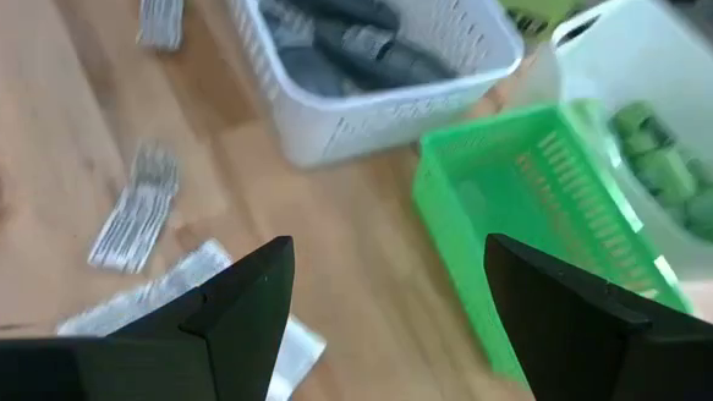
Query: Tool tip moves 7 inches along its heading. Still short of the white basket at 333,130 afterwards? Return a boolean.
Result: false
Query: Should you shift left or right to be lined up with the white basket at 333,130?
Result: left
